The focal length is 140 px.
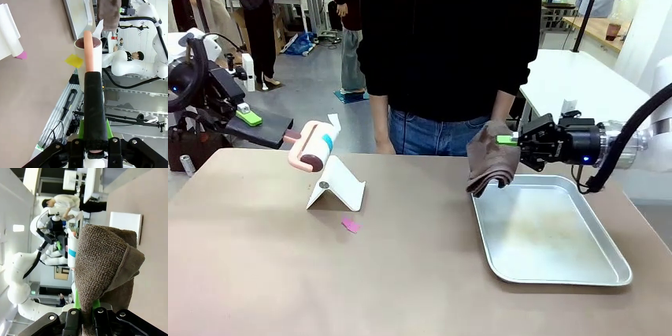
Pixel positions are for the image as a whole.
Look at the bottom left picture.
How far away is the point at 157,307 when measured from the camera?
0.339m

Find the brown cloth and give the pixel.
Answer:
(105, 263)

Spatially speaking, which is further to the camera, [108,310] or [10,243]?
[10,243]

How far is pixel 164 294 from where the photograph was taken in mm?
322

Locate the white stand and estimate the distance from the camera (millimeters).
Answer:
(125, 225), 470 millimeters

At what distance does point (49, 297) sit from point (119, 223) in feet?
14.889

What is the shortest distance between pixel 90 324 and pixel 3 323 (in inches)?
151.66

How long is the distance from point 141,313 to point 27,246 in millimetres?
5112

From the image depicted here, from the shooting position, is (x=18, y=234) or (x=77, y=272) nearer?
(x=77, y=272)

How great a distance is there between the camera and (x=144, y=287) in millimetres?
421

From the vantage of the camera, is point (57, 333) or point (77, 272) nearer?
point (57, 333)

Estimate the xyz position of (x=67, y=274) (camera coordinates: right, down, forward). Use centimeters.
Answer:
(-35.5, 50.3, 312.9)

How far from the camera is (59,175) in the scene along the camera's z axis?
16.288ft

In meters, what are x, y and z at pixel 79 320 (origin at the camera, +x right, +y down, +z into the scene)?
(-0.003, 0.049, 0.096)

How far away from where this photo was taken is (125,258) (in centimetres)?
10.9

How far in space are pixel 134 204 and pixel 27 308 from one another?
29.38 inches

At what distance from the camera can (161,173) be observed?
1.121 feet

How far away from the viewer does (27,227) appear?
4735 mm

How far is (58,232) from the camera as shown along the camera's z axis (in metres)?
0.667
